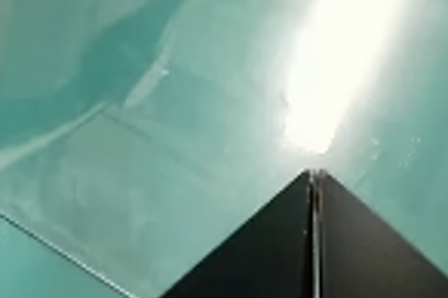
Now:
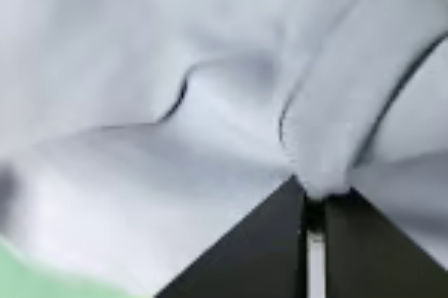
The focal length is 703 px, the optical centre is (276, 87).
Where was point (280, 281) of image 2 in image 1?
on the gripper
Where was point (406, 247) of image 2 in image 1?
on the gripper
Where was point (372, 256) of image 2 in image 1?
on the gripper
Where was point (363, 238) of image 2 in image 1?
on the gripper
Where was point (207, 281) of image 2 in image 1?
on the gripper
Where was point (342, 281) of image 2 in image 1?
on the gripper
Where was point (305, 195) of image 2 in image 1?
on the gripper
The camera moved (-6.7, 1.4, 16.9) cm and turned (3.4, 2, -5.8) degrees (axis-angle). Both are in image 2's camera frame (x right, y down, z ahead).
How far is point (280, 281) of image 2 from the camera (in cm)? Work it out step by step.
Match in image 1: it moves with the camera, so can't triangulate
Estimated depth ~ 11.6 cm
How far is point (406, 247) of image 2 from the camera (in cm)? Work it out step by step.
Match in image 1: it moves with the camera, so can't triangulate
Estimated depth ~ 12.4 cm
